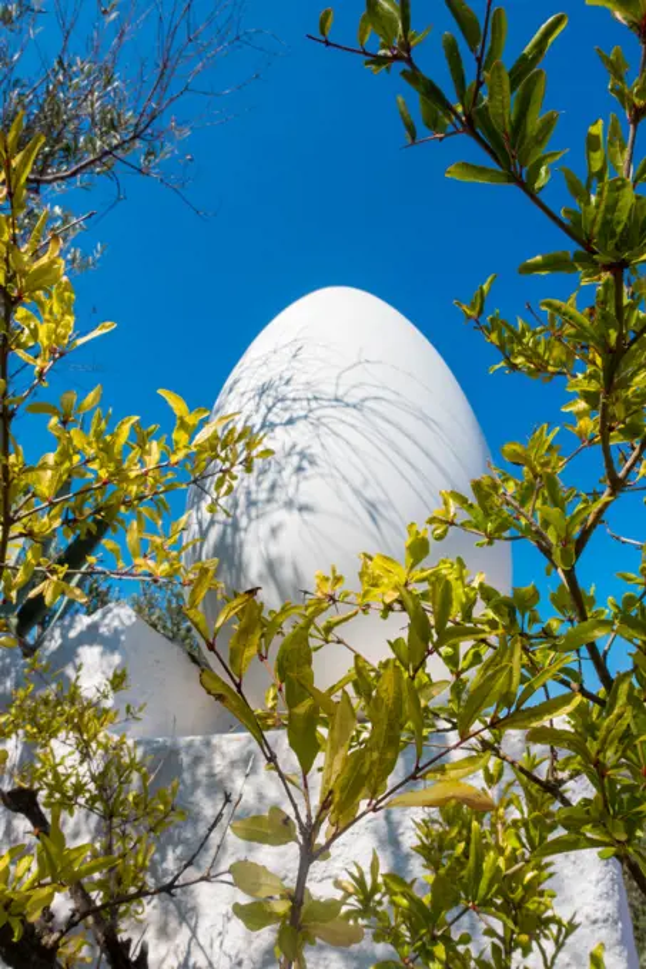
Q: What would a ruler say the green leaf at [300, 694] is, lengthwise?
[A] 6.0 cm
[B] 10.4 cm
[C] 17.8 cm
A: A
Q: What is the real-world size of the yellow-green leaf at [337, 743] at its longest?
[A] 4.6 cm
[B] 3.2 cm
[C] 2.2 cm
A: A
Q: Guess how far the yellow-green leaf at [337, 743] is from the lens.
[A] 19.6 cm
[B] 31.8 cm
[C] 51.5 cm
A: B
